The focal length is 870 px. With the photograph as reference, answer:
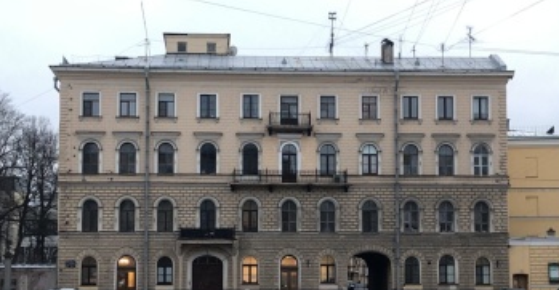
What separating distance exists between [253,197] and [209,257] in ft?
13.6

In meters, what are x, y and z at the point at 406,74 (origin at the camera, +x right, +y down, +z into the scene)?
(7.22, -4.00, 49.86)

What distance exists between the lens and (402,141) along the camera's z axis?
49543 millimetres

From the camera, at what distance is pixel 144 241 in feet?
156

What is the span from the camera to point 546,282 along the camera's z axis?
49.1 metres

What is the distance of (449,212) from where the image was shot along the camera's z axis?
4905 centimetres

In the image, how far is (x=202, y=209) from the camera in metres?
48.5

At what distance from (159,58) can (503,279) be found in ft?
78.0

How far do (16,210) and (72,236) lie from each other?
18.6 metres

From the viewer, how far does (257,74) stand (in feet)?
163

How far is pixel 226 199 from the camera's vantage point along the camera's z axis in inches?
1909

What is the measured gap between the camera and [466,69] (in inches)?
1968

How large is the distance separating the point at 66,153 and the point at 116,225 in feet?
16.2

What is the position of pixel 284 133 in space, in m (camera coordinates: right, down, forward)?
(0.27, -0.63, 49.31)

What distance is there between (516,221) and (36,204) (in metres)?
38.2

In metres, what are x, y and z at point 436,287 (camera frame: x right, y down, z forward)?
(8.73, 7.92, 47.91)

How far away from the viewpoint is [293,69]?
4977cm

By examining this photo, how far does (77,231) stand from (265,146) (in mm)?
11421
